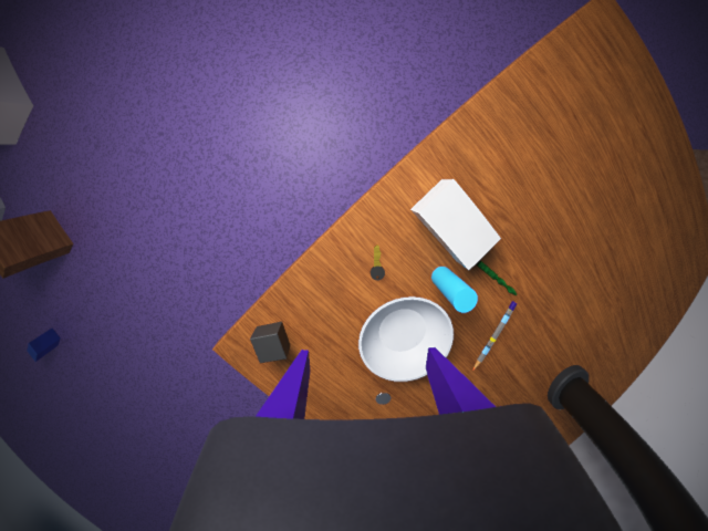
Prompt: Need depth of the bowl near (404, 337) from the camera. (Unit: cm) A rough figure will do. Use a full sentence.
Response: Seen from the camera, the bowl near (404, 337) lies at a depth of 41 centimetres.

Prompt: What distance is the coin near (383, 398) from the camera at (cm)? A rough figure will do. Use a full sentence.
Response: The distance from the camera to the coin near (383, 398) is 44 centimetres.

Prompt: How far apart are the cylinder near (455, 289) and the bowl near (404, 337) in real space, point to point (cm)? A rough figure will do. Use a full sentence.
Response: A straight line from the cylinder near (455, 289) to the bowl near (404, 337) would be 12 centimetres long.

